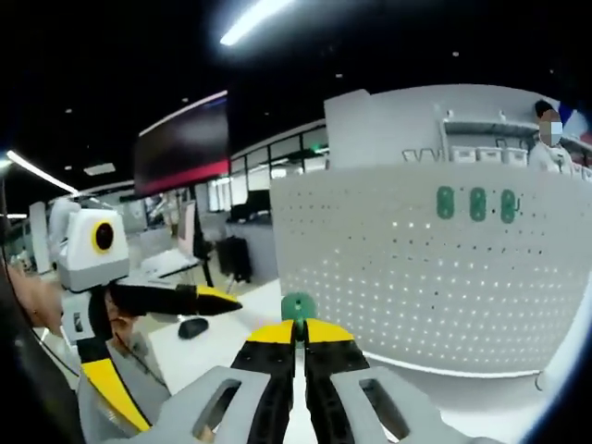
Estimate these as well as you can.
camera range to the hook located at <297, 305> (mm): 131
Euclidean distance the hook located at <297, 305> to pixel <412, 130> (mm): 2858
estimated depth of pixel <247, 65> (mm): 1764
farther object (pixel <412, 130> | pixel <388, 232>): pixel <412, 130>
